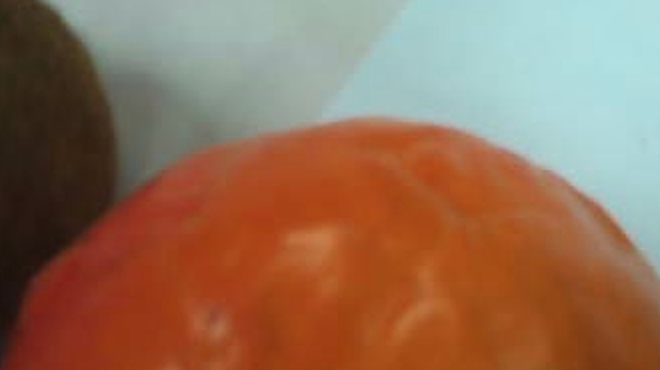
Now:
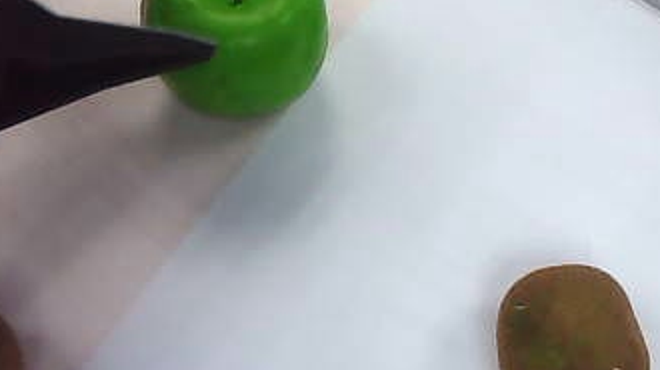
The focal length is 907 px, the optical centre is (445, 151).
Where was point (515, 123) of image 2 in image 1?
out of view
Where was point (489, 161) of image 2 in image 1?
out of view
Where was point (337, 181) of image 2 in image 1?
out of view
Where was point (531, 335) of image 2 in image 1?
out of view
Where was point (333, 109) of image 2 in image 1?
out of view
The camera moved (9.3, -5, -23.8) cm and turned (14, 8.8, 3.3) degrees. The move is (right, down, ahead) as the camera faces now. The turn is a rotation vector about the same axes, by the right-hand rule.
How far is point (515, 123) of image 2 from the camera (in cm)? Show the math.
Match in image 1: out of view, so can't triangulate
Estimated depth: about 44.1 cm
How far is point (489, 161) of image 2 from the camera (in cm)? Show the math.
Match in image 1: out of view, so can't triangulate
Estimated depth: about 43.1 cm
